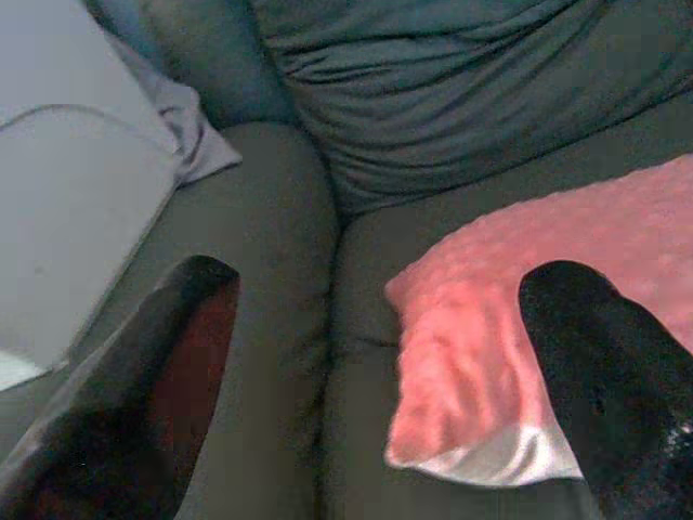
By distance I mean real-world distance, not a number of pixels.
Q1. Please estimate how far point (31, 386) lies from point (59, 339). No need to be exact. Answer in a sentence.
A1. Between point (31, 386) and point (59, 339), the distance is 3 centimeters.

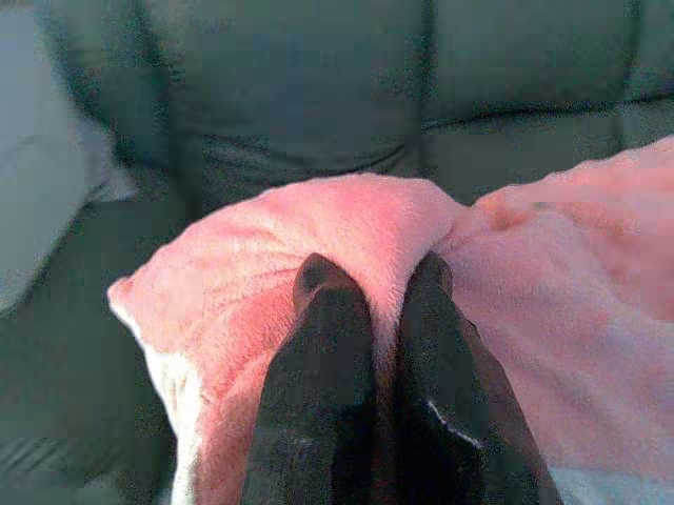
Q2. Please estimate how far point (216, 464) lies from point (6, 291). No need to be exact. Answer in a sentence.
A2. Between point (216, 464) and point (6, 291), the distance is 49 centimeters.

